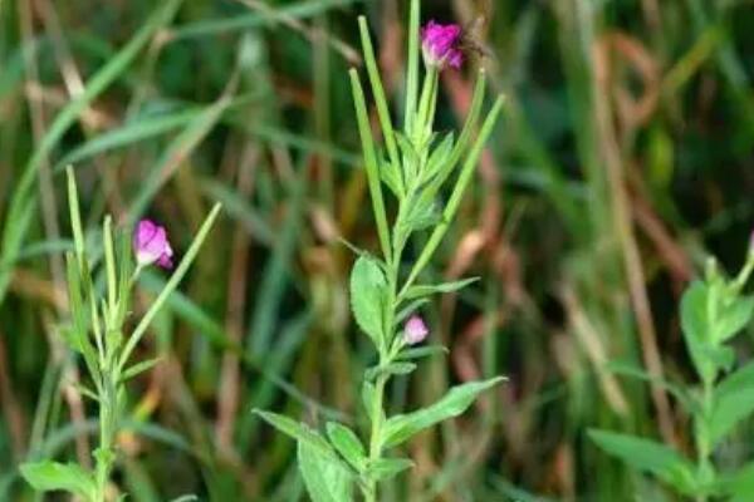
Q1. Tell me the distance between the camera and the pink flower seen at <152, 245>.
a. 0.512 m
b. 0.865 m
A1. b.

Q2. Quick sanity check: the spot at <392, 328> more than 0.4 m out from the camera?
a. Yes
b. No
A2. a.

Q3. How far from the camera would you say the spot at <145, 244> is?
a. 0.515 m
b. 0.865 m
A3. b.

